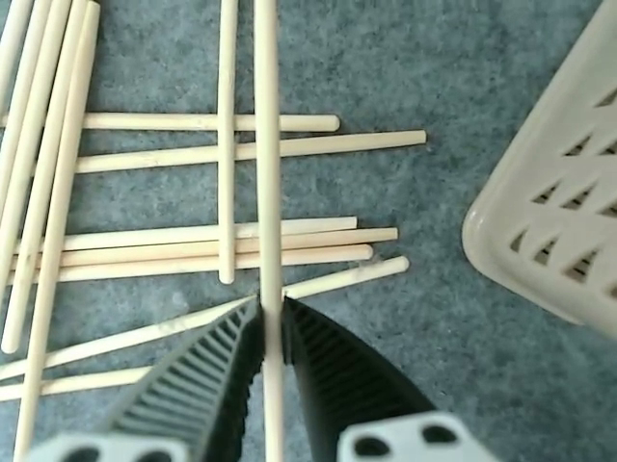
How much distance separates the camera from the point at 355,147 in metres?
0.155

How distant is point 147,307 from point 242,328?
0.075 metres

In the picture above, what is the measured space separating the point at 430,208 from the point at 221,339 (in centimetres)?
9.3

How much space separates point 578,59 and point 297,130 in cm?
9.9

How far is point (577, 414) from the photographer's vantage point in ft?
0.563

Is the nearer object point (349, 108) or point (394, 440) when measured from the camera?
point (394, 440)

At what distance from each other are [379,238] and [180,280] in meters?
0.077

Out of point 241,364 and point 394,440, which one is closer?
point 394,440

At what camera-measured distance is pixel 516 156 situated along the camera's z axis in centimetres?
15.4

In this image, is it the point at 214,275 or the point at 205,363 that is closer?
the point at 205,363

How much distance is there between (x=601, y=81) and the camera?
0.430ft

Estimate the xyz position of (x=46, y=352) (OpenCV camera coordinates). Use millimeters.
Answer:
(-102, 47, 171)

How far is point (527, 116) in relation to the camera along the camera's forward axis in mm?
155

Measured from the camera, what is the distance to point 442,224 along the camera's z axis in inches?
6.35

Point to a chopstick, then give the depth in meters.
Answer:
[267, 144], 0.120 meters

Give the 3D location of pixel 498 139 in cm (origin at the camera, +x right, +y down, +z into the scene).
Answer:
(6.8, -3.3, 15.6)

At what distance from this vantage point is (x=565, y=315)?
162 mm

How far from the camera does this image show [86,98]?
0.152 meters
